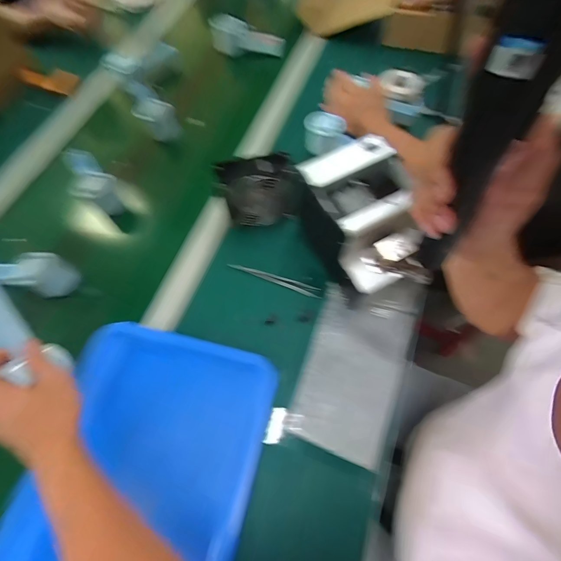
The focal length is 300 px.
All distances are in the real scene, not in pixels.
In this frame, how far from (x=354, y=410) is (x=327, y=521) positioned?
13.3cm

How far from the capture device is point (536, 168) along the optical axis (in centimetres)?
19.9

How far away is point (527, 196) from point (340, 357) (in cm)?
29.1

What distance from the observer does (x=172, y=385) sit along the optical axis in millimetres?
442

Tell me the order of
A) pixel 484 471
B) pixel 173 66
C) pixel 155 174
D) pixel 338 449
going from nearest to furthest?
pixel 484 471 → pixel 338 449 → pixel 155 174 → pixel 173 66

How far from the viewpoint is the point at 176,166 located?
67.7cm

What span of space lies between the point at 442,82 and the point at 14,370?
0.922 m

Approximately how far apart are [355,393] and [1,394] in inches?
15.62

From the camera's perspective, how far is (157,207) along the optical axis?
0.712m

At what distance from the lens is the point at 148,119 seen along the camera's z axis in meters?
0.617

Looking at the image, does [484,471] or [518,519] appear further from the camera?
[484,471]

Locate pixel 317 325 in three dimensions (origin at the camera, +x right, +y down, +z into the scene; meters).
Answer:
(0.055, 0.068, 0.455)

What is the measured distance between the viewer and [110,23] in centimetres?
105.3

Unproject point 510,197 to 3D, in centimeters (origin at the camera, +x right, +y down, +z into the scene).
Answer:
(17.1, -6.1, 22.3)

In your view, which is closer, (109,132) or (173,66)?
(109,132)

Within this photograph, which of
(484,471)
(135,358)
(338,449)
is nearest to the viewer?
(484,471)

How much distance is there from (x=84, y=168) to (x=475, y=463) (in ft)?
2.448

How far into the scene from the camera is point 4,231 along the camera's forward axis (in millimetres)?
661

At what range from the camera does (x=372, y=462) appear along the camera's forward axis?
0.386m

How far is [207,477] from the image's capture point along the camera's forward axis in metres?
0.404

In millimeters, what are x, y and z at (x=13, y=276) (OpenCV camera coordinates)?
(-422, -7, 476)

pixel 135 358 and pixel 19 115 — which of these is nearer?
pixel 135 358

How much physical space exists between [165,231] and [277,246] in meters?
0.365
